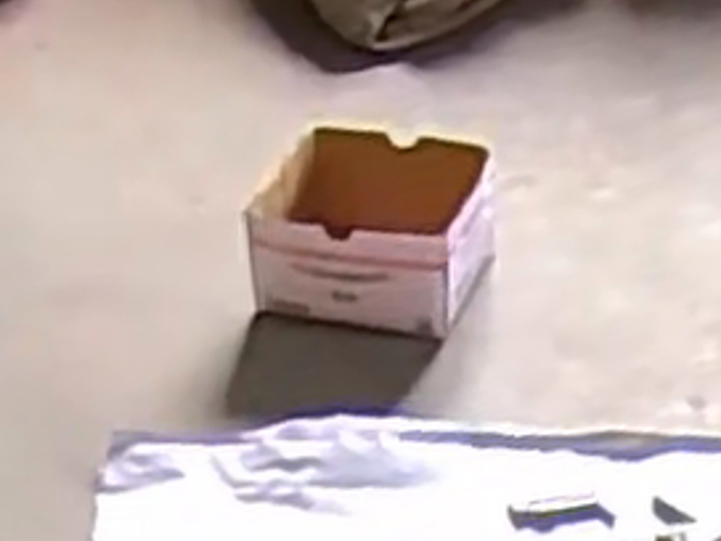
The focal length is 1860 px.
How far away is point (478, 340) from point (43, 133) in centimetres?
48.6

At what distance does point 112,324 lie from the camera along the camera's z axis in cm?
135.1

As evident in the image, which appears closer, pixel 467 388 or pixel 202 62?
pixel 467 388

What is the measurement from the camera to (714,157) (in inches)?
59.70

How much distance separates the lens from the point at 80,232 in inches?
57.03

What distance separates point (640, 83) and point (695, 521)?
24.25 inches

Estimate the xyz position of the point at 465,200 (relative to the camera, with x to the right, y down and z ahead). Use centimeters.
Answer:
(7.5, -5.1, 133.4)

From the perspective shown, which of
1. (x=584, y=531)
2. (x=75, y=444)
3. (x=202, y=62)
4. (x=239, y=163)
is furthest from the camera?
(x=202, y=62)

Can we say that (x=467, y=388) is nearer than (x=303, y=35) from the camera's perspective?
Yes

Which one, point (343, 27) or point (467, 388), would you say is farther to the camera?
point (343, 27)

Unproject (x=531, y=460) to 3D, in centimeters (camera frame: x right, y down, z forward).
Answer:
(10.9, 12.1, 118.7)

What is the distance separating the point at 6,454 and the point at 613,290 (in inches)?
17.75

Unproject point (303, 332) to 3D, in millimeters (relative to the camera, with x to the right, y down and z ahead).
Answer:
(-41, 45, 1337)

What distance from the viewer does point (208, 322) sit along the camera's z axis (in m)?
1.344

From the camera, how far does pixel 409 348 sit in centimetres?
132.3

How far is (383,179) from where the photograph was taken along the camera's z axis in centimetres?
136.3

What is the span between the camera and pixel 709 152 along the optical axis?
4.993ft

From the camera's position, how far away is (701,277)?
1.379 meters

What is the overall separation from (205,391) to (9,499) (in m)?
0.158

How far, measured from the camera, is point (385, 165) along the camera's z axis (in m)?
1.375

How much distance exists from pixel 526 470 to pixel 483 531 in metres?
0.060

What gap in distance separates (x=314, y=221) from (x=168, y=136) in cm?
28.4

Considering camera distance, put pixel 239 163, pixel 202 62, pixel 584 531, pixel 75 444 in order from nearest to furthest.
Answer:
1. pixel 584 531
2. pixel 75 444
3. pixel 239 163
4. pixel 202 62
